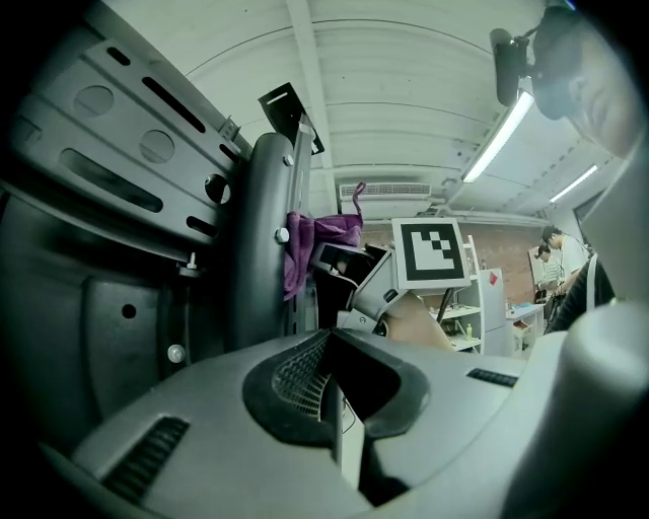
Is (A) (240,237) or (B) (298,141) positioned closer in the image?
(A) (240,237)

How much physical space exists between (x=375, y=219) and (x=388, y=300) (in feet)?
8.618

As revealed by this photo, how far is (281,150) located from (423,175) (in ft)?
8.022

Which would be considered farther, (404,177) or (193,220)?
(404,177)

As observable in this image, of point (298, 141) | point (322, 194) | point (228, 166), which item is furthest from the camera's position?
point (322, 194)

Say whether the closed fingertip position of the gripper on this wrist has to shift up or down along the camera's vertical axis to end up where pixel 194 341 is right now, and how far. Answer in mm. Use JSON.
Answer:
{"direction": "down", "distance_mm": 34}

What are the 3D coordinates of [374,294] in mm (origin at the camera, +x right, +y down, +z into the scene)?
(37, 31, 117)

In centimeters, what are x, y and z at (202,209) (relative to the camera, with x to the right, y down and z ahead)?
(-10.7, -4.0, 10.6)

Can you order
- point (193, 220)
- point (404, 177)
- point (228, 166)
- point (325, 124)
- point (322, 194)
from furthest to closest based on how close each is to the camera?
point (322, 194) > point (404, 177) > point (325, 124) > point (228, 166) > point (193, 220)

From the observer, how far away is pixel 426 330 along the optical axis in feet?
0.430

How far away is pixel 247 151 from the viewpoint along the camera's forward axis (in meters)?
0.307

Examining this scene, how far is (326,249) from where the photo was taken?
158 mm

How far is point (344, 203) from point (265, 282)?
2214mm

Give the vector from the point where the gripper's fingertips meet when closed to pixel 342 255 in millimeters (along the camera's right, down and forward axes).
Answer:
(7, -53, 43)

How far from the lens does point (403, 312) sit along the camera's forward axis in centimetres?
13.7

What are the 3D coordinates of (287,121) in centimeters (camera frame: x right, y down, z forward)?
(-12.3, -41.6, 37.4)

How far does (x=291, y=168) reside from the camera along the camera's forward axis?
0.162 m

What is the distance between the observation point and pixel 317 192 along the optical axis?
2306 mm

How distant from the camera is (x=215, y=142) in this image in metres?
0.113

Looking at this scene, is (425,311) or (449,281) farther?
(425,311)

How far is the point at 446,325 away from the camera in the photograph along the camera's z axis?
1919mm

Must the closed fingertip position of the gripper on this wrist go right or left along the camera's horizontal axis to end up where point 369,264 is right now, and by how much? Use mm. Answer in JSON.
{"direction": "right", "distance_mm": 31}

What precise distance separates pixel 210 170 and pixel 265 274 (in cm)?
11.3

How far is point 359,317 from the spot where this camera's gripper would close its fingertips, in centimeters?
3.3

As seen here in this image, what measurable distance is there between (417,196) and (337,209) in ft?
4.112

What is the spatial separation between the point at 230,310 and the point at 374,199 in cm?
224.4

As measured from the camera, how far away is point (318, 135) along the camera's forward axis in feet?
3.972
